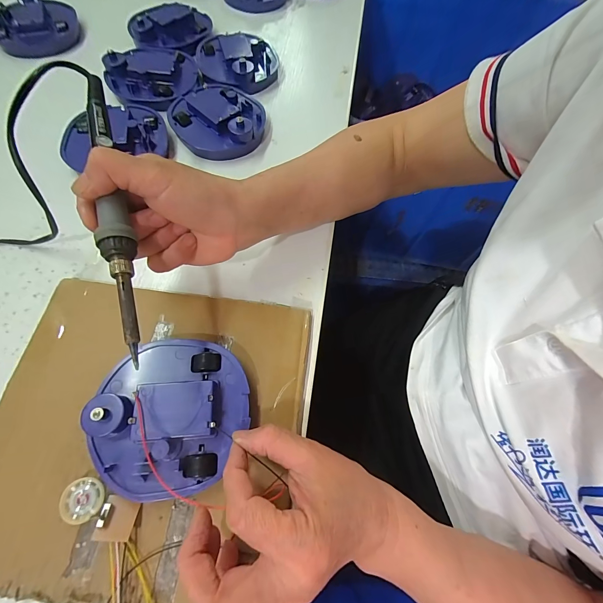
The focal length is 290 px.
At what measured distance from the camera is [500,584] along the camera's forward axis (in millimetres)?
194

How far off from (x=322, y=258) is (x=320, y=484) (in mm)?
198

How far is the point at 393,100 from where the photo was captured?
0.777 m

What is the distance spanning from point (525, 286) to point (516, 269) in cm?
1.4

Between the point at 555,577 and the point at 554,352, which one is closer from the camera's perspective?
the point at 554,352

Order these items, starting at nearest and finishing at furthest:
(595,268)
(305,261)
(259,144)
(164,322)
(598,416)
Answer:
1. (598,416)
2. (595,268)
3. (164,322)
4. (305,261)
5. (259,144)

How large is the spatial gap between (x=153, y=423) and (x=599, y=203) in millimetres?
320

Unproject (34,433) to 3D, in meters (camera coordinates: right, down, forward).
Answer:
(-0.194, 0.096, 0.212)

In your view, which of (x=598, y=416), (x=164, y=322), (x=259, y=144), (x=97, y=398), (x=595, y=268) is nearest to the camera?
(x=598, y=416)

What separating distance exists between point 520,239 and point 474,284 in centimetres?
4.3

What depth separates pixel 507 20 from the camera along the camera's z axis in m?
0.725

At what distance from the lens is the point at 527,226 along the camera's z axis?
0.661ft

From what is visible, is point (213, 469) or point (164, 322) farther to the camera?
point (164, 322)

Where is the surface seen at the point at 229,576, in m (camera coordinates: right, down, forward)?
(-0.037, 0.141, 0.150)

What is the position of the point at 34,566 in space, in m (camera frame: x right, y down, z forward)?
(-0.170, 0.169, 0.187)

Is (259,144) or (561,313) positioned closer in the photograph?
(561,313)

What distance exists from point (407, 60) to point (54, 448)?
978 millimetres

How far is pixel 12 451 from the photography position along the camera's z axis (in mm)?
208

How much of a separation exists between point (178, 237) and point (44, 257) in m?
0.164

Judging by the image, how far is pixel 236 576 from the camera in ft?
0.492

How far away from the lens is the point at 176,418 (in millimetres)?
202

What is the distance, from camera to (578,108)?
0.175 meters

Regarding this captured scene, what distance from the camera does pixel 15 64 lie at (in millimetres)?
386
